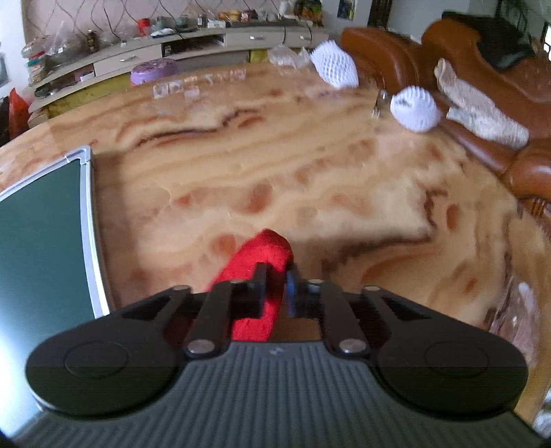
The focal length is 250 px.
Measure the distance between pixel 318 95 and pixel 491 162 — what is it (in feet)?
2.64

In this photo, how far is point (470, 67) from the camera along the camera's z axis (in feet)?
3.17

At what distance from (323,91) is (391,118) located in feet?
0.47

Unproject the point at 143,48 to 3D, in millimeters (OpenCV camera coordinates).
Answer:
(-860, -1047, 1226)

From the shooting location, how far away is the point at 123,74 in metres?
1.27

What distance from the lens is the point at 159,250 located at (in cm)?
20.8

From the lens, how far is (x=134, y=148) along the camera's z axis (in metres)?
0.30

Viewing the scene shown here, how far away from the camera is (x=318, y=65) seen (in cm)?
49.1

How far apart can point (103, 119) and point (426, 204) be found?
522 millimetres

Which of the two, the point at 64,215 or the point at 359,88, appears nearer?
the point at 64,215

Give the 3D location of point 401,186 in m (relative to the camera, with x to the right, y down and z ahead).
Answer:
(0.156, -0.033, 0.297)

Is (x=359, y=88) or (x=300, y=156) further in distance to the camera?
(x=359, y=88)

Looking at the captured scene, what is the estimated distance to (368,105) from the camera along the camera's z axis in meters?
0.45

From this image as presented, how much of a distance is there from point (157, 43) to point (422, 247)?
69.97 inches

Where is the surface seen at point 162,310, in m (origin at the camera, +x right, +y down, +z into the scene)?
(-0.036, 0.030, 0.069)

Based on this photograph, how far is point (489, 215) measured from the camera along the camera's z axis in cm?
29.5

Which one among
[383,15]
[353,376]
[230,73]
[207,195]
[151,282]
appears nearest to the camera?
[353,376]

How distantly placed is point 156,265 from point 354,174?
23.8cm

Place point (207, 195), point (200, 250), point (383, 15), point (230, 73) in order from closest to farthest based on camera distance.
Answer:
point (200, 250), point (207, 195), point (230, 73), point (383, 15)

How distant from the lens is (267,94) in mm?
424

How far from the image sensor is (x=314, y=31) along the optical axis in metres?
1.73

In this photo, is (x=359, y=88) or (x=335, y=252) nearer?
(x=335, y=252)

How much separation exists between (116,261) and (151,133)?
20.6 cm
